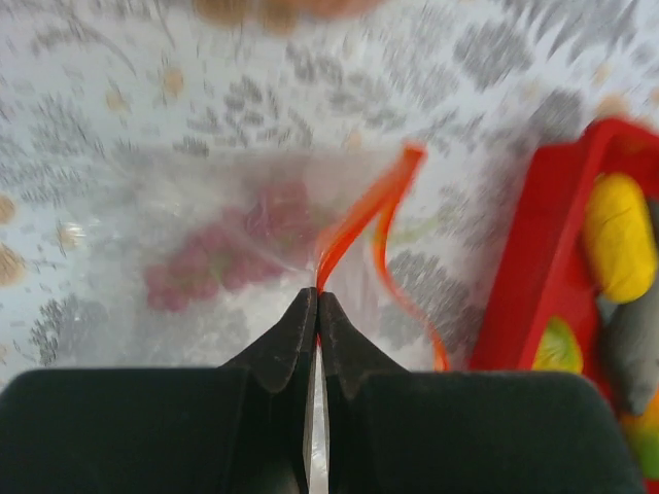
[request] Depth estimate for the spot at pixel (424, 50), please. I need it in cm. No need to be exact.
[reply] 32 centimeters, roughly.
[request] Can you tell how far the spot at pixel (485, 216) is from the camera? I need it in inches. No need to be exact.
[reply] 14 inches or so.
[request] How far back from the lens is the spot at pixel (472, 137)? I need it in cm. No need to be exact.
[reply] 34 centimeters, roughly.
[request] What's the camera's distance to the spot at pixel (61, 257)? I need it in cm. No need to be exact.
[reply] That's 28 centimeters.
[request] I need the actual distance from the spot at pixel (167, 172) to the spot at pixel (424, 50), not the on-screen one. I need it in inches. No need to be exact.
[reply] The distance is about 9 inches.
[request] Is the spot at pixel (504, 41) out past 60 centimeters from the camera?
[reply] No
